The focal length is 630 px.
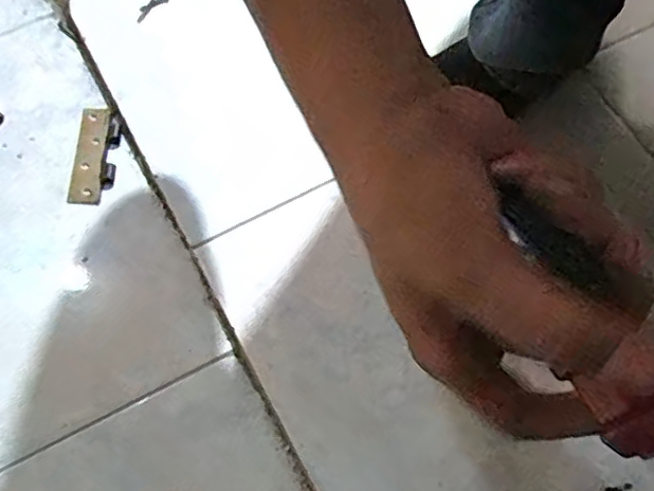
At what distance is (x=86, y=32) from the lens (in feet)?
1.975

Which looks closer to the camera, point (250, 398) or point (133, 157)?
point (250, 398)

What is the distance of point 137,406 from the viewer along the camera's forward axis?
0.486m

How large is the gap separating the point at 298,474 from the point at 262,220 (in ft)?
0.702

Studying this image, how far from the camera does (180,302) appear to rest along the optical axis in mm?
525

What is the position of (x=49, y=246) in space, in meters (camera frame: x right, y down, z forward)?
(-0.244, 0.000, 0.534)

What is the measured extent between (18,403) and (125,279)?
5.18 inches

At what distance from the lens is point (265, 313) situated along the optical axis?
50.9 cm

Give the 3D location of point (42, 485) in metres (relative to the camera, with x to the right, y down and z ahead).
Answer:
(-0.219, 0.185, 0.457)

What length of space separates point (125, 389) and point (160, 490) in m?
0.084

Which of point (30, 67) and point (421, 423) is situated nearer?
point (421, 423)

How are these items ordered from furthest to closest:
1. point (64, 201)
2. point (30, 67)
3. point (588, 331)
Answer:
point (30, 67), point (64, 201), point (588, 331)

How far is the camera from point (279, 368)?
492 millimetres

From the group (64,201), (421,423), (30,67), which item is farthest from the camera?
(30,67)

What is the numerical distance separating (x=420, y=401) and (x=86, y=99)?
1.386 feet

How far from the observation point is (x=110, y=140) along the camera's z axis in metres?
0.573

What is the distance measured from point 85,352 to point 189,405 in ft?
0.319

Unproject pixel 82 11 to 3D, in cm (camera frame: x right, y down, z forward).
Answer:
(-24.2, -23.0, 61.5)

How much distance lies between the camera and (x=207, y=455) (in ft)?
1.567

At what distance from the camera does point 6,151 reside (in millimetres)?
578

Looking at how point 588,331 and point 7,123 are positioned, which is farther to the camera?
point 7,123

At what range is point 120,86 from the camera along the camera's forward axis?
0.577m

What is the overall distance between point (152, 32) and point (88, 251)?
234 mm
